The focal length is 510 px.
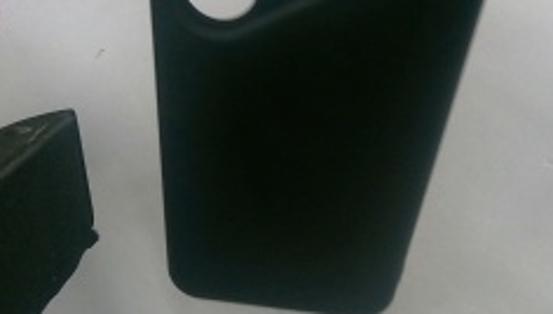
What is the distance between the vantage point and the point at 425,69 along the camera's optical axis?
0.374 ft

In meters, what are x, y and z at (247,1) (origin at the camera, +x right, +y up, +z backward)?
(-0.019, 0.105, -0.340)

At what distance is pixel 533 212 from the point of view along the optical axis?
202 mm

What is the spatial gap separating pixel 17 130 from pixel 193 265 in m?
0.090

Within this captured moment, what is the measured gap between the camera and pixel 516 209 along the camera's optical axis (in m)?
0.204

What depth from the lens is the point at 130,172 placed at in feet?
0.904

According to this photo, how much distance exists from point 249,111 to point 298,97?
0.013 metres

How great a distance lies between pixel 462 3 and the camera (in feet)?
0.343

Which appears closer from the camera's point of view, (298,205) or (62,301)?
(298,205)

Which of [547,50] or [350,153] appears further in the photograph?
[547,50]

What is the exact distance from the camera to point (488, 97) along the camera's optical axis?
0.241 metres

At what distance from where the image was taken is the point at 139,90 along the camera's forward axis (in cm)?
31.4

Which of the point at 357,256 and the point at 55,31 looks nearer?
the point at 357,256

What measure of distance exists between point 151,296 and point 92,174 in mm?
87

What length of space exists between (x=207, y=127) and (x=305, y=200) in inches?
1.32

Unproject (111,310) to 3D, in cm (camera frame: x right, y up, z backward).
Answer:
(-7.2, -6.7, -22.9)

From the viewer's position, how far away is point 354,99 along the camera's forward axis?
12.1 cm

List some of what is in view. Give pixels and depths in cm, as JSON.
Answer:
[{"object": "case", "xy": [301, 115], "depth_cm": 12.6}]
